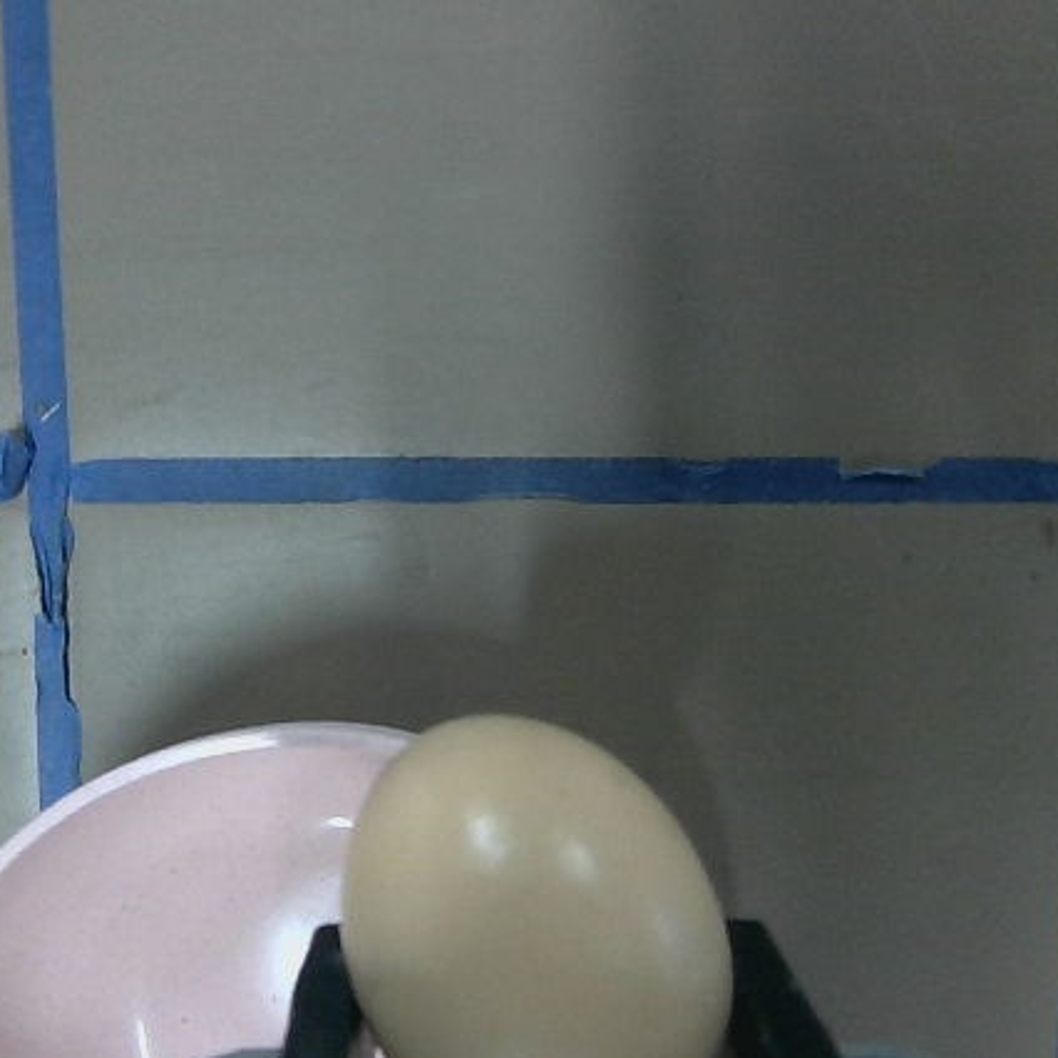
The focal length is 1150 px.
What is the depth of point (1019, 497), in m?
0.26
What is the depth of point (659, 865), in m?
0.14
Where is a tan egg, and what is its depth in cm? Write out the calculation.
Pixel: (542, 959)
Edges: (346, 943), (726, 943)
Size in pixels = 726 − 346 = 380 px
Physical size ≈ 4.6 cm
Depth = focal length × physical size / size in pixels = 1150 × 4.6 / 380 = 13.9 cm
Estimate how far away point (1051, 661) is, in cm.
26.2
